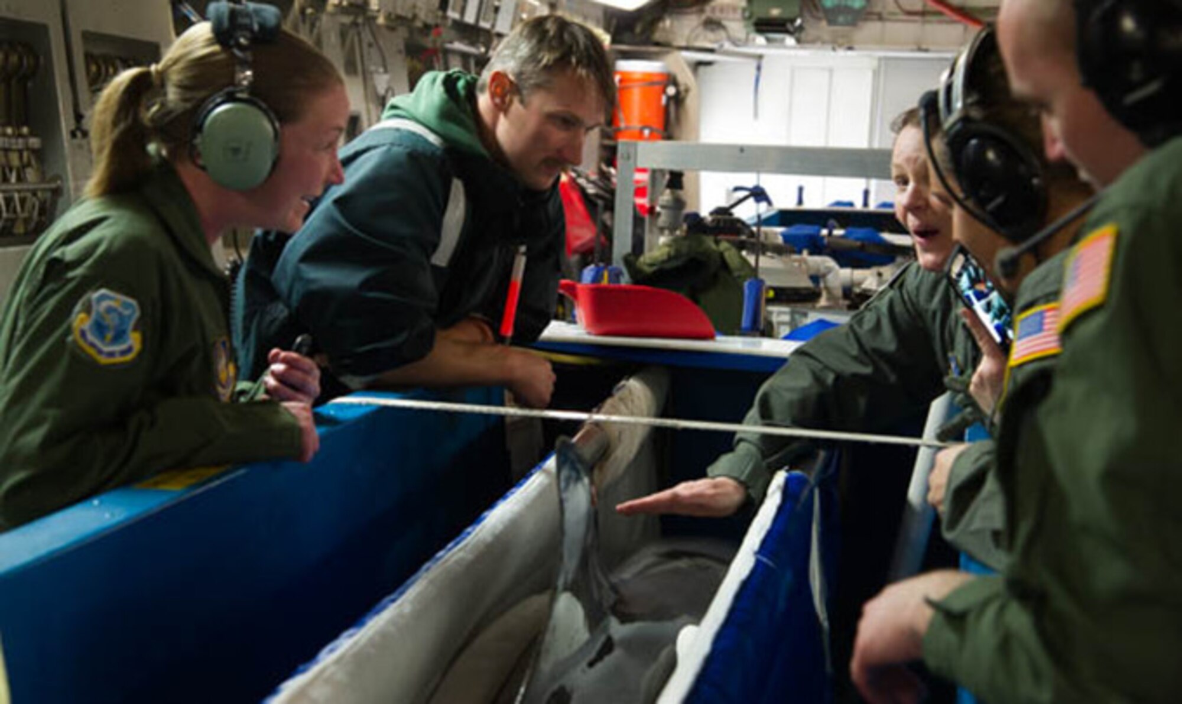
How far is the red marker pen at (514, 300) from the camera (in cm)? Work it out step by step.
Edge pixels: (521, 245), (504, 343)
Actual span across the line of sight ≈ 20.5 cm
Apparent span = sqrt((521 - 504)^2 + (343 - 245)^2) = 99 px
Focal length ≈ 940 px
Distance = focal length * actual span / apparent span = 940 * 20.5 / 99 = 194.6 cm
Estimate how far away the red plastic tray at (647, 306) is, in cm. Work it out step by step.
Edge pixels: (560, 282), (715, 337)
Actual span across the line of sight ≈ 38.0 cm
Apparent span = sqrt((715 - 560)^2 + (337 - 282)^2) = 164 px
Distance = focal length * actual span / apparent span = 940 * 38.0 / 164 = 217.8 cm
